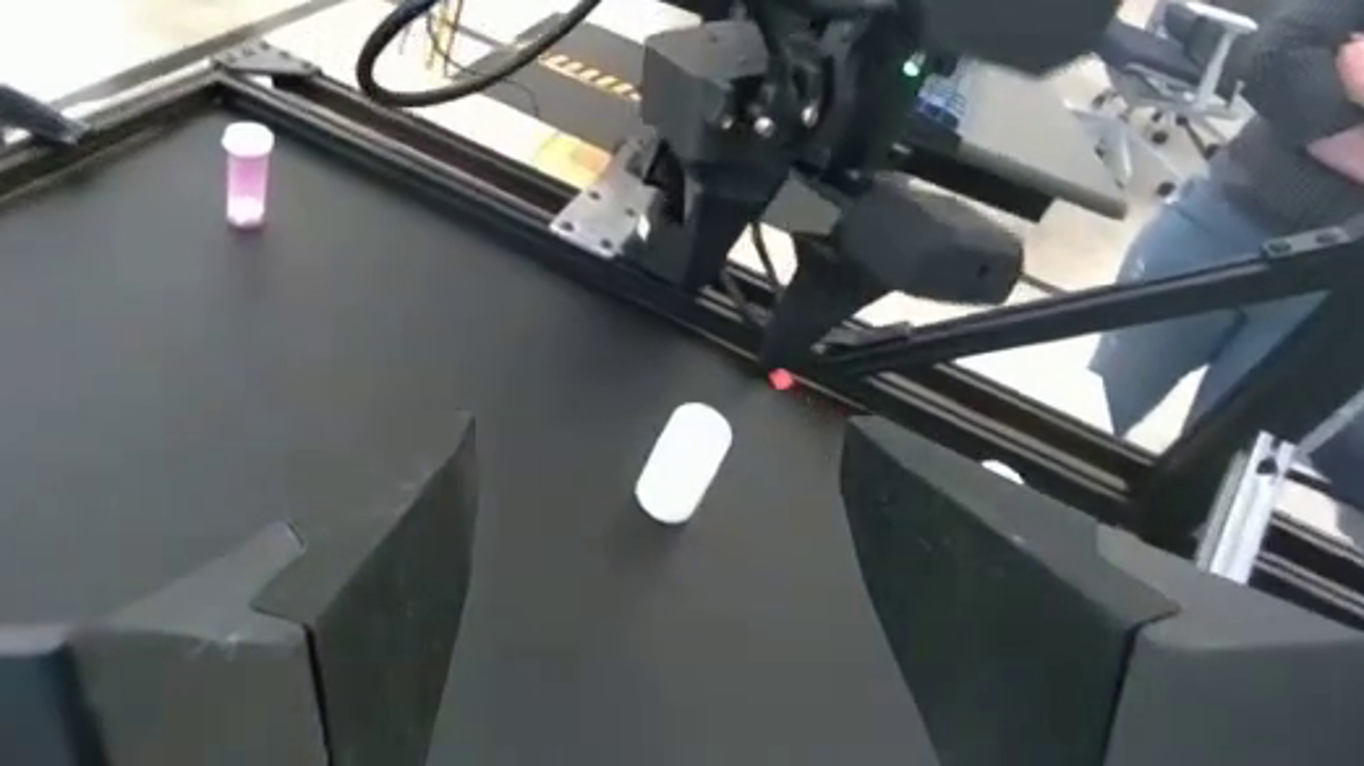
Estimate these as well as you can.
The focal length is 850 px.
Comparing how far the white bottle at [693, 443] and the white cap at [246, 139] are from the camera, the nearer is the white bottle.
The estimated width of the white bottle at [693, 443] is 3.1 centimetres.
